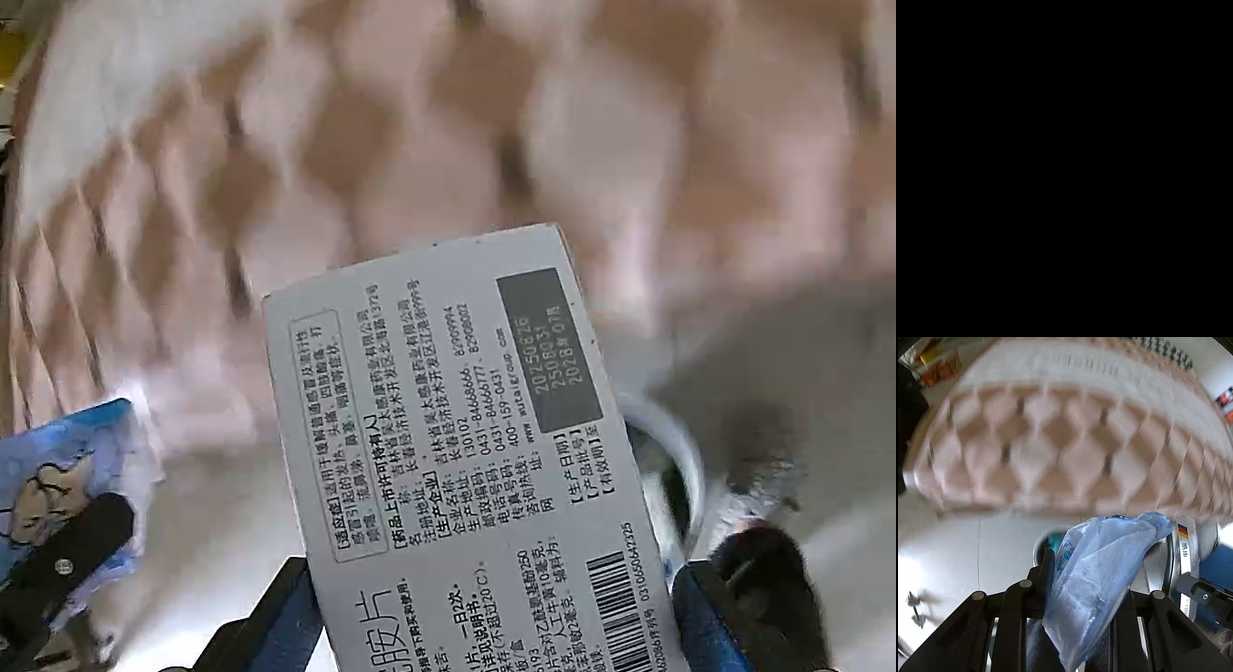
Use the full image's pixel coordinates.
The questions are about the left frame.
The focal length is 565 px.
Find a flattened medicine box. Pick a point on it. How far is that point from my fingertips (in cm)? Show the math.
Where the fingertips would meet: at (503, 570), depth ≈ 12.9 cm
Flattened medicine box: at (492, 557), depth ≈ 10.5 cm
Ahead = object depth - fingertip depth = 10.5 - 12.9 = -2.4 cm
Right of the fingertips ≈ -0.2 cm
Down from the fingertips ≈ -0.9 cm
Straight-line distance = sqrt(ahead^2 + right^2 + down^2) = sqrt((-2.4)^2 + (-0.2)^2 + (-0.9)^2) = 2.6 cm
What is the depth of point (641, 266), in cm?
18.3
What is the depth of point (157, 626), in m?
1.27
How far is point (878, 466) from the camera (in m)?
0.73
